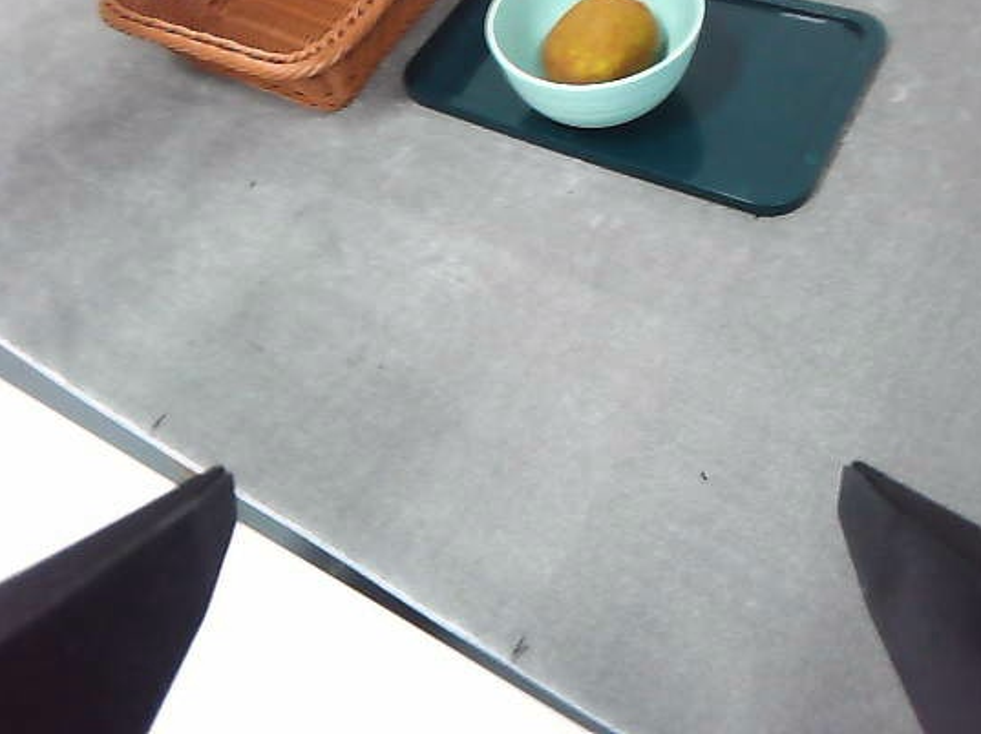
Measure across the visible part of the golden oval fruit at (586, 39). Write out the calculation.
Real size ≈ 6.8 cm
Edge pixels: (541, 49), (659, 25)
Size in pixels = sqrt((659 - 541)^2 + (49 - 25)^2) = 120 px
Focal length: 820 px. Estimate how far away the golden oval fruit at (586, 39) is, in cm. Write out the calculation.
Distance from the camera = focal length * real size / size in pixels = 820 * 6.8 / 120 = 46.5 cm
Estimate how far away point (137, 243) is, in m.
0.488
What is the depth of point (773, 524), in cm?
35.1
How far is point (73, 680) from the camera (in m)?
0.087
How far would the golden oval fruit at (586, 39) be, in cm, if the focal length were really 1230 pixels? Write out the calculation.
Distance from the camera = focal length * real size / size in pixels = 1230 * 6.8 / 120 = 69.7 cm
